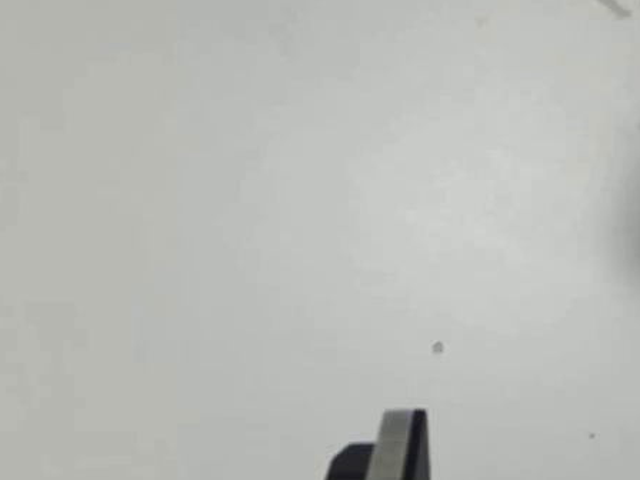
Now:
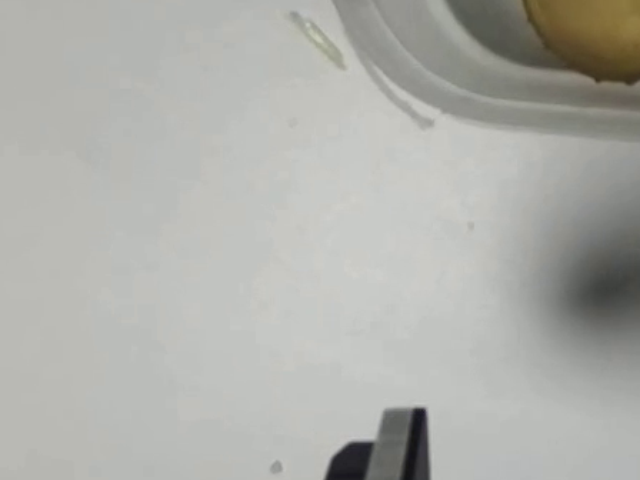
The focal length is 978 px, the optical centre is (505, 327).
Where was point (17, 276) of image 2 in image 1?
[221, 156]
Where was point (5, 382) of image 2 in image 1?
[202, 253]
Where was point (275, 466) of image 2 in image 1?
[439, 345]
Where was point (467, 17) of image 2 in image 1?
out of view
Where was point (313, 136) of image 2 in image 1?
[501, 34]
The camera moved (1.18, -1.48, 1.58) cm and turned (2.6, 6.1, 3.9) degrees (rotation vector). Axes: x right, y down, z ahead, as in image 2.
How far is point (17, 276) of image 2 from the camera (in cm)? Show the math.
Match in image 1: (221, 156)
Lens distortion: small
Corrected for the turn = (221, 156) rotated by (-2.6, -6.1, -3.9) degrees = (96, 220)
Disparity in x = 96 - 17 = 79 px
Pixels from centre = 96 - 505 = -409 px
Depth = (focal length · move right - pixels from centre · move ahead) / disparity = (978 · 1.18 - (-409) · 1.58) / 79 = (1154.04 - (-646.22)) / 79 = 1800.26 / 79 = 22.8 cm
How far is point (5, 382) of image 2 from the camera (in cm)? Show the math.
Match in image 1: (202, 253)
Lens distortion: small
Corrected for the turn = (202, 253) rotated by (-2.6, -6.1, -3.9) degrees = (81, 321)
Disparity in x = 81 - 5 = 76 px
Pixels from centre = 81 - 505 = -424 px
Depth = (focal length · move right - pixels from centre · move ahead) / disparity = (978 · 1.18 - (-424) · 1.58) / 76 = (1154.04 - (-669.92)) / 76 = 1823.96 / 76 = 24.0 cm
